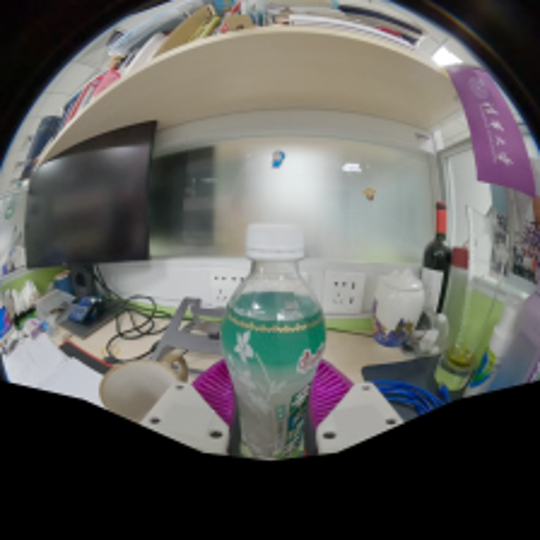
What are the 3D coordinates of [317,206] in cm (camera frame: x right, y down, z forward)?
(9.3, -12.7, 40.4)

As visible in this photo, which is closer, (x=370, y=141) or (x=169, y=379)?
(x=169, y=379)

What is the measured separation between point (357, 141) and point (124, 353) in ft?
2.060

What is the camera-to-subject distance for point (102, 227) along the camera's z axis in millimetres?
353

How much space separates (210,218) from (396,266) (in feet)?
1.358

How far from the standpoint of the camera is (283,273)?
3.88 inches

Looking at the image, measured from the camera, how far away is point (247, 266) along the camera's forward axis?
1.340 ft

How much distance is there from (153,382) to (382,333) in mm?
350

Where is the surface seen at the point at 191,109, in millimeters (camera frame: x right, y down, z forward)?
(-162, -327, 314)

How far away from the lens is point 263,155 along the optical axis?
39.1 centimetres

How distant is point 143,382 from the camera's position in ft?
0.554

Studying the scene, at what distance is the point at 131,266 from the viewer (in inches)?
17.67

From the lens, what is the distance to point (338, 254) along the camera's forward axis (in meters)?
0.421

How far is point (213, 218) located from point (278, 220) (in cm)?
14.0

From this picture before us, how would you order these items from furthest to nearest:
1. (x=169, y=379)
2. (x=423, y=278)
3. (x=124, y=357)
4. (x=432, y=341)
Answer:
1. (x=423, y=278)
2. (x=124, y=357)
3. (x=432, y=341)
4. (x=169, y=379)

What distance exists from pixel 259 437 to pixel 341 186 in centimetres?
42.5

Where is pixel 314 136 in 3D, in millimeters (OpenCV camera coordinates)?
(90, -273, 364)

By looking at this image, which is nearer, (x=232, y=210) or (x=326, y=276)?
(x=326, y=276)

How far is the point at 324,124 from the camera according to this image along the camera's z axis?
1.127 feet

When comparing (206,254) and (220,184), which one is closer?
(220,184)

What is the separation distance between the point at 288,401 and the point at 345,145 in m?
0.448

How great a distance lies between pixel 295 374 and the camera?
3.54 inches

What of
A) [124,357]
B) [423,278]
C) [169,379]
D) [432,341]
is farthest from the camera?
[423,278]
